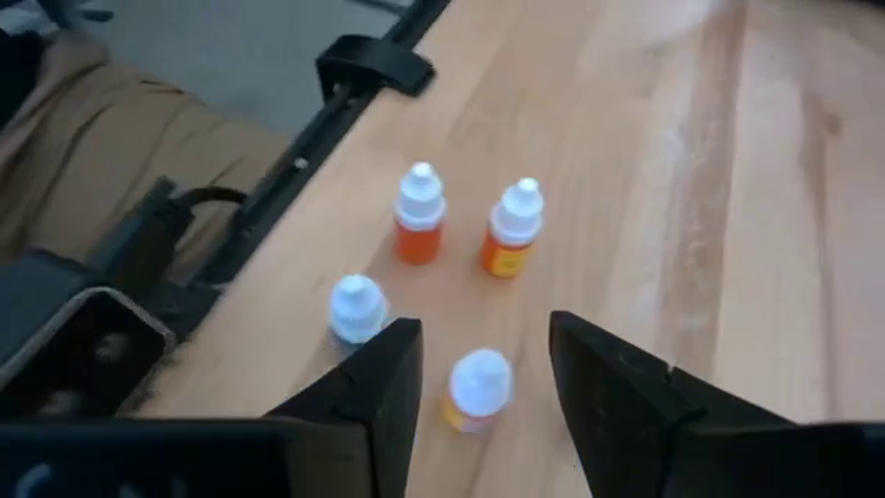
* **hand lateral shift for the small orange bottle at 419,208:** 20 mm left.
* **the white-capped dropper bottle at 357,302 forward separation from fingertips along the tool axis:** 21 mm.
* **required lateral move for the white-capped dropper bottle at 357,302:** Left.
